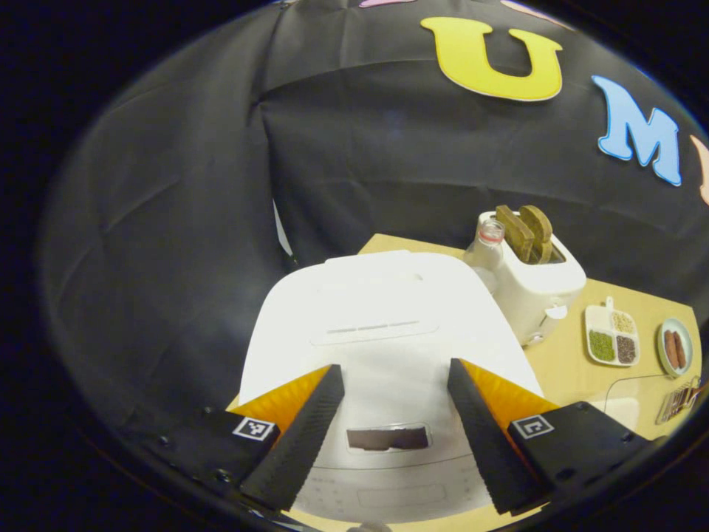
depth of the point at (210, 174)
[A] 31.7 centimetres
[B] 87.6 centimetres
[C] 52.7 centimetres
[C]
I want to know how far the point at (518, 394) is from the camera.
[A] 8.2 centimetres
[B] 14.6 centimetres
[A]
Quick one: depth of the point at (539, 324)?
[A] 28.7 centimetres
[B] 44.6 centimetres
[A]
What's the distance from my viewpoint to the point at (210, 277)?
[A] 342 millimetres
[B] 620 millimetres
[B]
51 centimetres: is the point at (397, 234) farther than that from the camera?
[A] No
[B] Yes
[B]
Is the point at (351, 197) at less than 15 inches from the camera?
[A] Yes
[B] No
[B]
